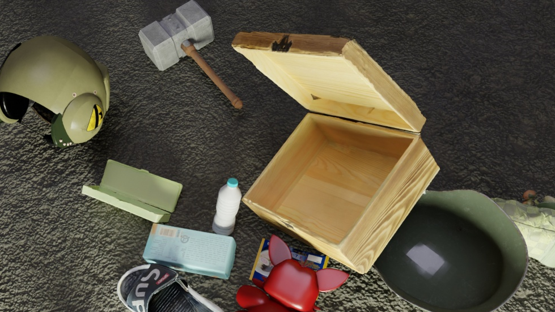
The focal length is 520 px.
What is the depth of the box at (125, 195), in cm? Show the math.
Opposite edges: (83, 186), (169, 218)
Real size: about 19.3 cm
Apparent size = sqrt((169 - 83)^2 + (218 - 186)^2) = 92 px
Depth = focal length * real size / apparent size = 520 * 19.3 / 92 = 109.1 cm
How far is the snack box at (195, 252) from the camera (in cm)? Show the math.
Opposite edges: (146, 243), (234, 259)
Real size: about 17.8 cm
Apparent size = sqrt((234 - 146)^2 + (259 - 243)^2) = 89 px
Depth = focal length * real size / apparent size = 520 * 17.8 / 89 = 104.0 cm
